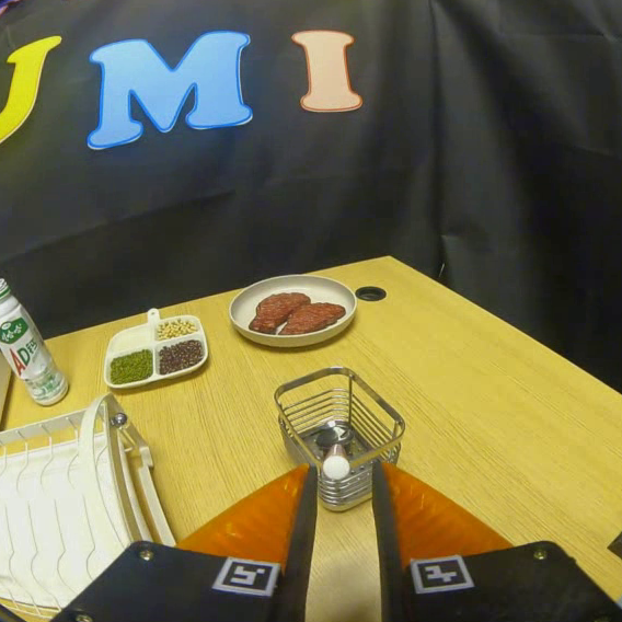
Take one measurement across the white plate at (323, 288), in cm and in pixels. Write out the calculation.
Real span ≈ 19.2 cm
Edges: (229, 311), (355, 311)
Span in the image = 355 - 229 = 126 px
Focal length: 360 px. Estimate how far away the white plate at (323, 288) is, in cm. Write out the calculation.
Distance from the camera = focal length · real span / span in the image = 360 · 19.2 / 126 = 54.9 cm
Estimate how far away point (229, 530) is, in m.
0.089
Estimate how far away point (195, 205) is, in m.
0.661
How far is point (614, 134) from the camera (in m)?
0.487
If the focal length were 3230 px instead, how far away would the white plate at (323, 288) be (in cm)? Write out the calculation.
Distance from the camera = focal length · real span / span in the image = 3230 · 19.2 / 126 = 492.2 cm
